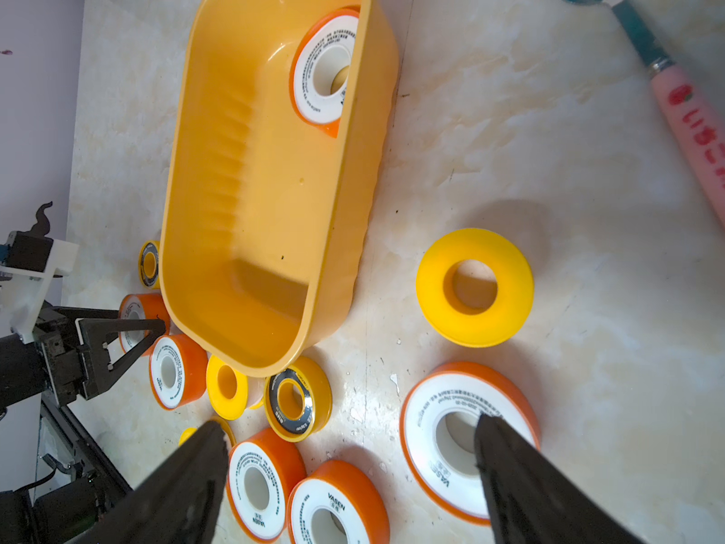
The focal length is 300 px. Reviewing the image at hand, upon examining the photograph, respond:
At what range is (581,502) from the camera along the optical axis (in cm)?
6.5

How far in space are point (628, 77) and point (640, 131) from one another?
0.026 meters

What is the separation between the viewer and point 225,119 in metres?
0.266

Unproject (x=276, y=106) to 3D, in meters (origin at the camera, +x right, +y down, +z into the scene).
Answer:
(-0.080, -0.142, 0.274)

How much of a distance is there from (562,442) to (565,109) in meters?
0.164

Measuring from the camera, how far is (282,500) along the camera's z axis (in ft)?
0.772

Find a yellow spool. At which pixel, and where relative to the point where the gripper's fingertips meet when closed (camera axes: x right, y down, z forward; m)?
(475,286), offset (0.070, -0.040, 0.088)

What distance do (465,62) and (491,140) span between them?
0.051 meters

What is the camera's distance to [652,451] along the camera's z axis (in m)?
0.148

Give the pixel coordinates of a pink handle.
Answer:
[717,165]

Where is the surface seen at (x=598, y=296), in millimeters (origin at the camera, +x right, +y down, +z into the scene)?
(118, 11, 157)

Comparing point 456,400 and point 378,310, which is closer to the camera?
point 456,400

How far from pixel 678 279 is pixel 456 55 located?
16.3cm

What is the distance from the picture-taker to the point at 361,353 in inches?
8.92

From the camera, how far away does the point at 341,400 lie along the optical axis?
235 mm

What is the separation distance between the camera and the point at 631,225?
15.1cm

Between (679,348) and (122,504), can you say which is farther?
(679,348)

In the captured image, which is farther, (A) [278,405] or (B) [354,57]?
(A) [278,405]

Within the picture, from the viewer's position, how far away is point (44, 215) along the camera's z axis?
554 millimetres
